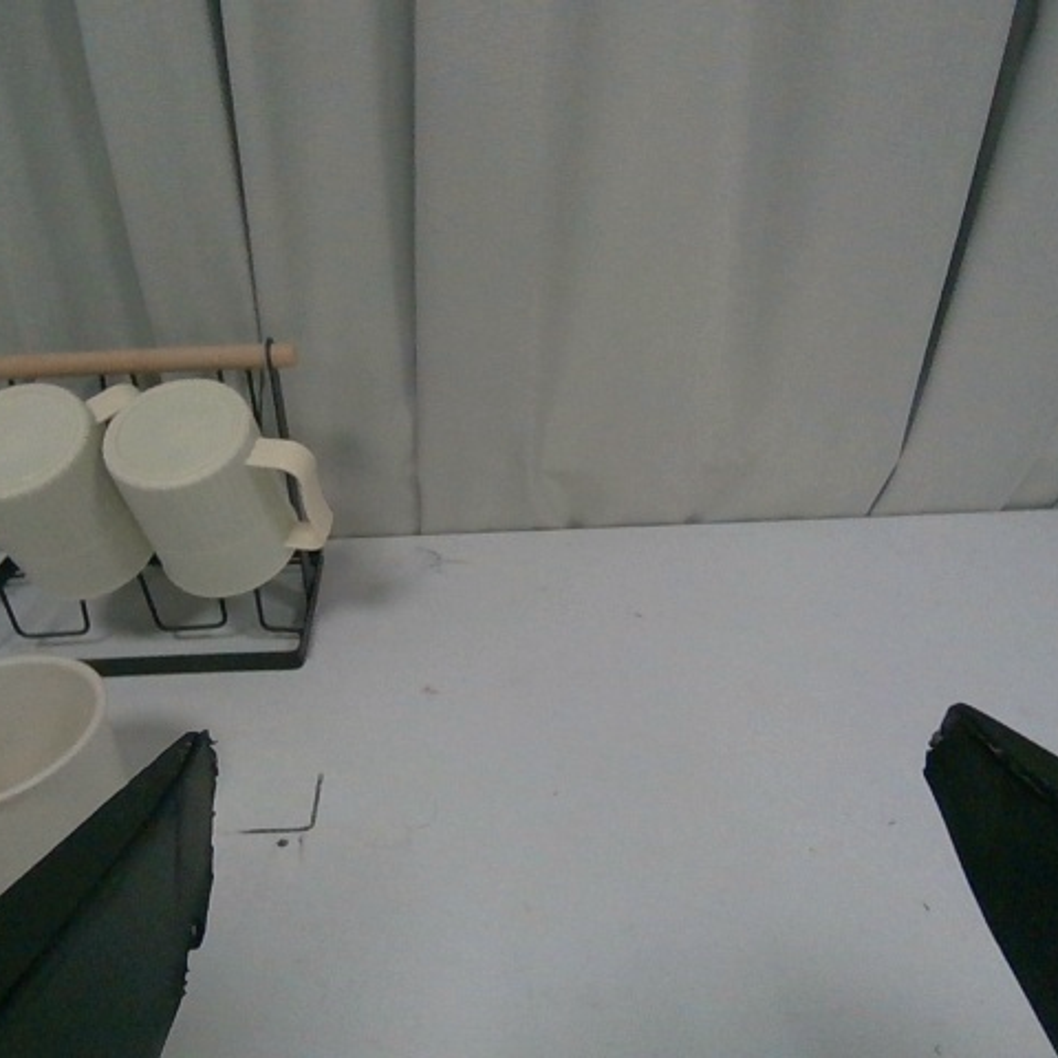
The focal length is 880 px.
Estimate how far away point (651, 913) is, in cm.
37.5
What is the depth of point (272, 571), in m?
0.494
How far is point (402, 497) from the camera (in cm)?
63.5
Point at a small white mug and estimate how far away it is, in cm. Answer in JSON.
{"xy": [20, 452], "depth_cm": 42.7}
